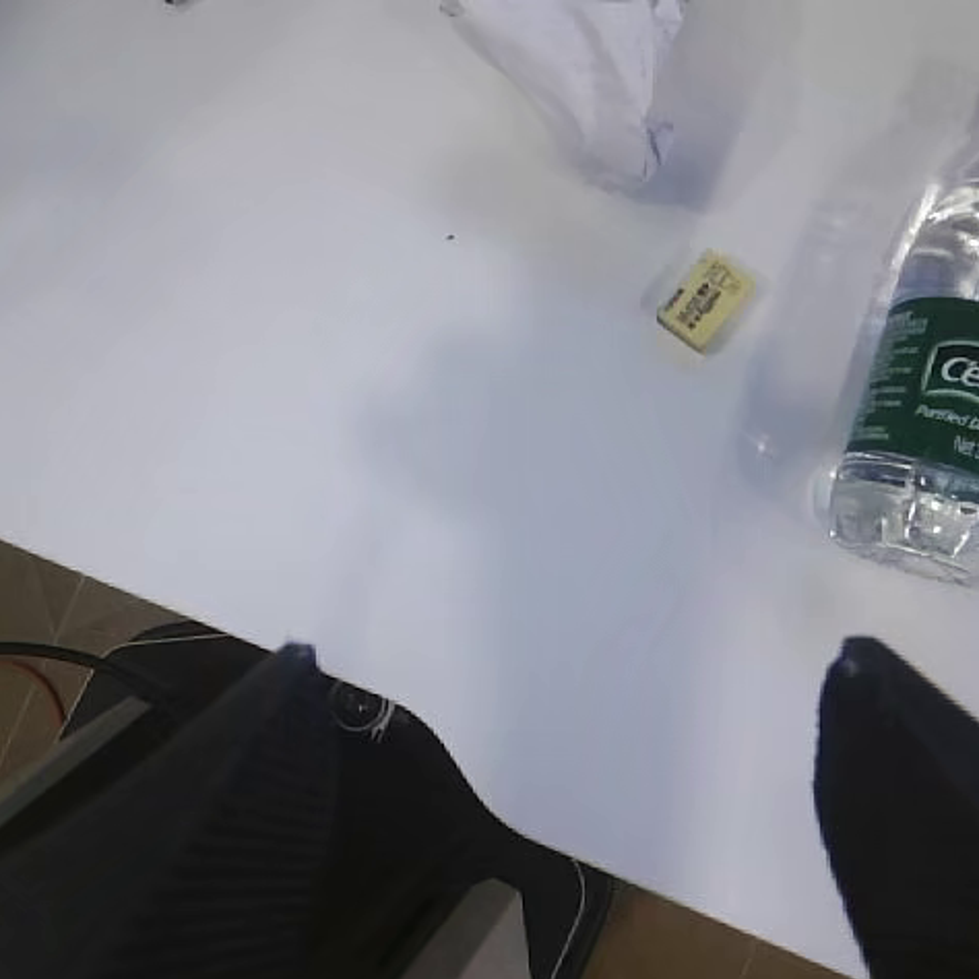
- the small eraser near [703, 302] est. width: 2.2 cm.
- the small eraser near [703, 302] end-to-end length: 3.3 cm.
- range to the small eraser near [703, 302]: 37.2 cm.
